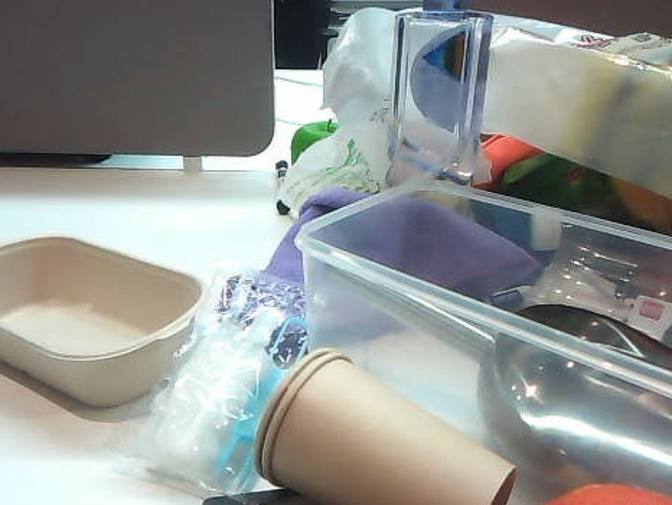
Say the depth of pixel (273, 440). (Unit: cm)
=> The depth is 28.4 cm.
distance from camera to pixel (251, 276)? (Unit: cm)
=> The camera is 44.6 cm from pixel (251, 276).
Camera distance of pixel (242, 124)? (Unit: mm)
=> The depth is 768 mm.
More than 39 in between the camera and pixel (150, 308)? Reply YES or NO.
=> NO
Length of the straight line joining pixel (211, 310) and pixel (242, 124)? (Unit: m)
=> The distance is about 0.391 m.
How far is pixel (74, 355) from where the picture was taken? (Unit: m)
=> About 0.346 m from the camera.
